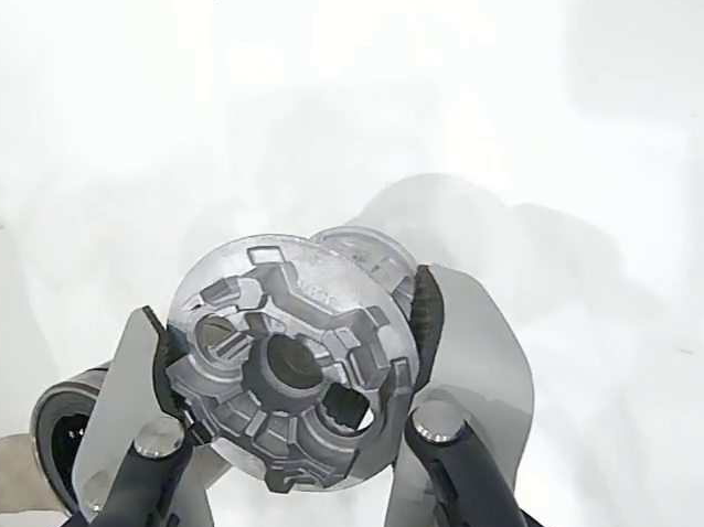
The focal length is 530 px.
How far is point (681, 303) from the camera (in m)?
0.136
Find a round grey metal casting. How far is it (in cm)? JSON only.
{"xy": [290, 377], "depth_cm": 10.8}
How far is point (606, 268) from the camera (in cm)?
14.1
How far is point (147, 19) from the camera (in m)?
0.179
